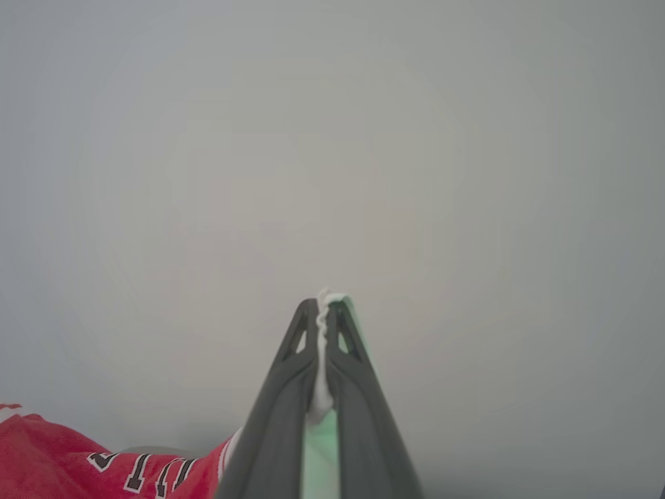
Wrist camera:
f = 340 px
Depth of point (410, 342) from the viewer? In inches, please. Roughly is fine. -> Depth: 20 in.
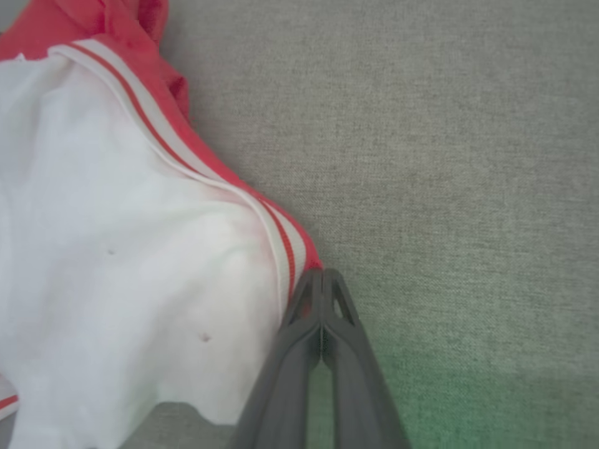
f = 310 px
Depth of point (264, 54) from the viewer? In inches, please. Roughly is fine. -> Depth: 7 in.
